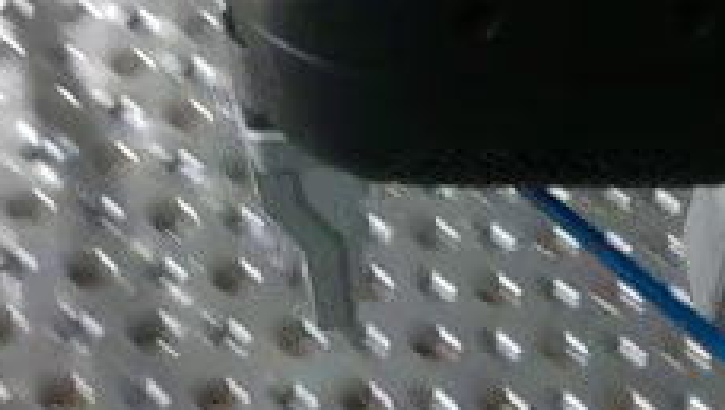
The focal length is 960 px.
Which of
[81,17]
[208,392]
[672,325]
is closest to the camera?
[208,392]

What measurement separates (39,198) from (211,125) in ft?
0.13

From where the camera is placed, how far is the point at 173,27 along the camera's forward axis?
24.2 cm

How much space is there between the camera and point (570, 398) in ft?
0.65

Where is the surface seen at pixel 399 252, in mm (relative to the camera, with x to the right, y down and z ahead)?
(8, 11, 213)

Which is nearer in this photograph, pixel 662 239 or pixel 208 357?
pixel 208 357

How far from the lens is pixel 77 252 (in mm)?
204

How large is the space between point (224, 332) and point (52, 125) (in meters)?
0.06

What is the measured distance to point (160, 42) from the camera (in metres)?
0.24

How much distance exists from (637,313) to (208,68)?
115 mm

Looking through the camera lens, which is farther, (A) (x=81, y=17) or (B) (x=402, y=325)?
(A) (x=81, y=17)

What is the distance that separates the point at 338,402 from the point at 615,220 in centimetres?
8.0

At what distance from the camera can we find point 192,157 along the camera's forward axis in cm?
22.1

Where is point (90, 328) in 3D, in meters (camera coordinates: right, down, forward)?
(-0.053, 0.025, 0.195)

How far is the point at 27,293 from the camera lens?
0.20 meters

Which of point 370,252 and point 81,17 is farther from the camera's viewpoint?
point 81,17

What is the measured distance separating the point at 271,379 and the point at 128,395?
2.7 cm

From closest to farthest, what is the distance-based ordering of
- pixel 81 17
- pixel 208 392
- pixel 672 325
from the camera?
pixel 208 392
pixel 672 325
pixel 81 17

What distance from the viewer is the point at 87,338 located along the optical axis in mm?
194

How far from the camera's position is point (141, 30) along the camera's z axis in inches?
9.48

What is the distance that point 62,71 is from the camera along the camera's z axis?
9.05 inches

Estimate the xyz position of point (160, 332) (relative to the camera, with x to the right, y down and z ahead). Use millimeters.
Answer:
(-40, 25, 196)
